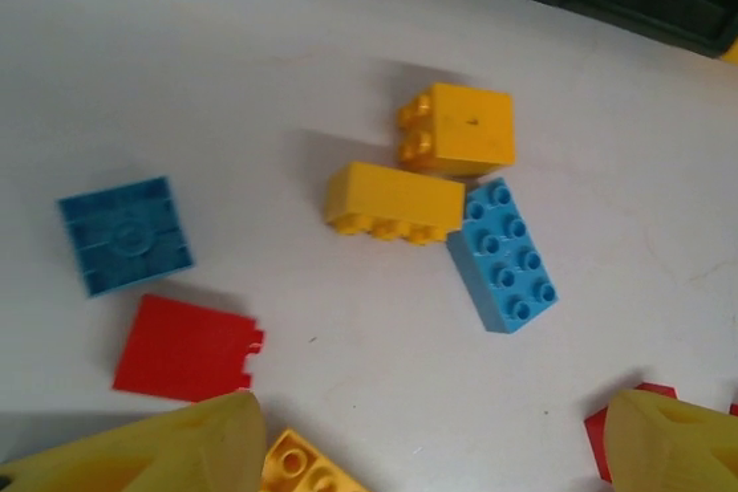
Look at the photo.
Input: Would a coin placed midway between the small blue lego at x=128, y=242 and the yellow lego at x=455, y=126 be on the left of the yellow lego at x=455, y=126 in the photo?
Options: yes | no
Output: yes
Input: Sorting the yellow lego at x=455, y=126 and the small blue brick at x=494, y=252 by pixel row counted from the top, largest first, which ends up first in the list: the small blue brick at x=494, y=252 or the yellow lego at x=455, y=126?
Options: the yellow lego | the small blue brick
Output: the small blue brick
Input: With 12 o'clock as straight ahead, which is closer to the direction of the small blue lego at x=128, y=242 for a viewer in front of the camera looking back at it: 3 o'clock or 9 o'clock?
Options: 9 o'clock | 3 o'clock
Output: 3 o'clock
